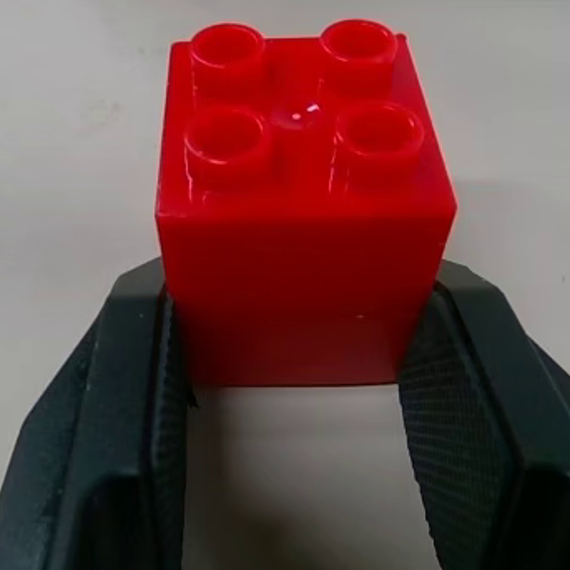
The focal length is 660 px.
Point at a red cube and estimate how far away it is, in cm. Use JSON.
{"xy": [304, 200], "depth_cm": 6.9}
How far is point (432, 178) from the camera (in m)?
0.07
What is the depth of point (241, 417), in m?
0.10
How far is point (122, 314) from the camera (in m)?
0.07
